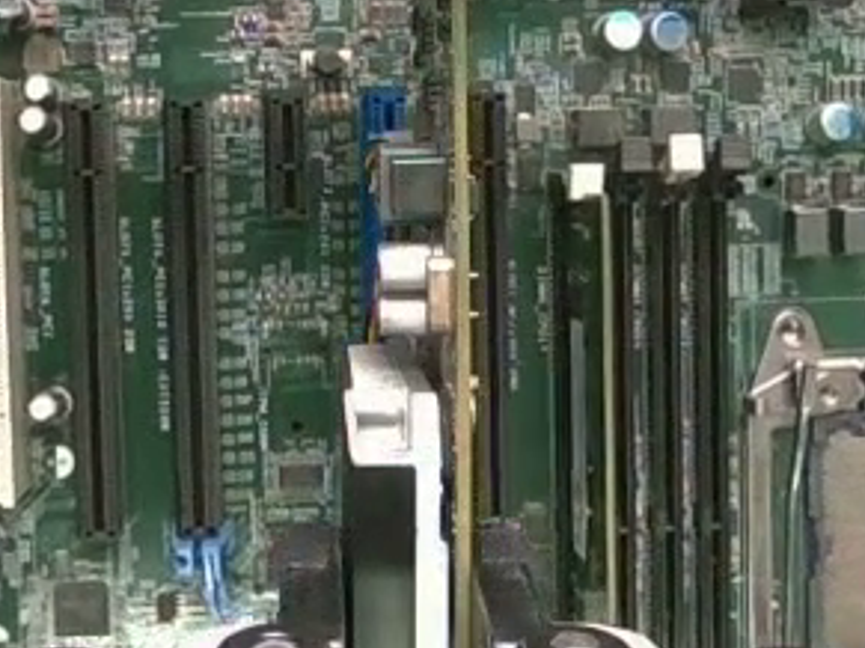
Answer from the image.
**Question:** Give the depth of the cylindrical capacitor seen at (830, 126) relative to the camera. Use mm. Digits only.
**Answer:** 244

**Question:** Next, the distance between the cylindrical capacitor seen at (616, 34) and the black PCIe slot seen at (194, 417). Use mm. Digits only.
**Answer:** 119

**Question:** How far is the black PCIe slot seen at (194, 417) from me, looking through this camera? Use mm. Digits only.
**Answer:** 246

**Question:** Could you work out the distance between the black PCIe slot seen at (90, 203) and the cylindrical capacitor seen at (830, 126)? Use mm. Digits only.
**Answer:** 155

